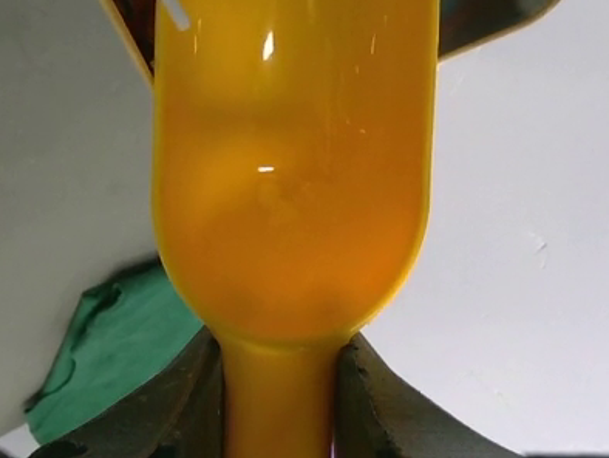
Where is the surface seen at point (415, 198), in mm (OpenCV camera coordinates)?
(21, -6, 114)

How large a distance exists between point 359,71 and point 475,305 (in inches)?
19.65

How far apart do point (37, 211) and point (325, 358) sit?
0.237 m

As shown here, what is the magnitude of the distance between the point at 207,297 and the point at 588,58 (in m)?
0.433

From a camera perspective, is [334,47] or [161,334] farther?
[161,334]

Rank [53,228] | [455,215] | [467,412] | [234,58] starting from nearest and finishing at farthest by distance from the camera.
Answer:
[234,58]
[53,228]
[455,215]
[467,412]

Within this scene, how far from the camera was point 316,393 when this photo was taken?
0.118 m

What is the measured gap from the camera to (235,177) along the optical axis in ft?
0.354

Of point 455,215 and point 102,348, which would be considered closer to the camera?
point 102,348

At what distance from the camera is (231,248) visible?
0.111m

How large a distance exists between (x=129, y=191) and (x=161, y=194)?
0.252 meters

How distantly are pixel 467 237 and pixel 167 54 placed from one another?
19.07 inches

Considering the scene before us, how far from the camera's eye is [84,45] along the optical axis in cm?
23.6

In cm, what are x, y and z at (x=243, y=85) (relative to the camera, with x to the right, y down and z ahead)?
(-1.0, -2.4, 10.4)

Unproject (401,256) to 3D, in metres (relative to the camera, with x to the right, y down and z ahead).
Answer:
(0.018, 0.005, 0.115)

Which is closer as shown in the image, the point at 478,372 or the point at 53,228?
the point at 53,228

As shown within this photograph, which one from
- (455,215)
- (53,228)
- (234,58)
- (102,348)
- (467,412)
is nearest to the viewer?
(234,58)

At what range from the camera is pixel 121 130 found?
11.73 inches

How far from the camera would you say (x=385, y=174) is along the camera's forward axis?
0.366 feet

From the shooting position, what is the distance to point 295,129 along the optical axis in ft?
0.348

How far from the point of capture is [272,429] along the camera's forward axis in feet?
0.385

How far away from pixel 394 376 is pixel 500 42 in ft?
1.464

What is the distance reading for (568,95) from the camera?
470mm
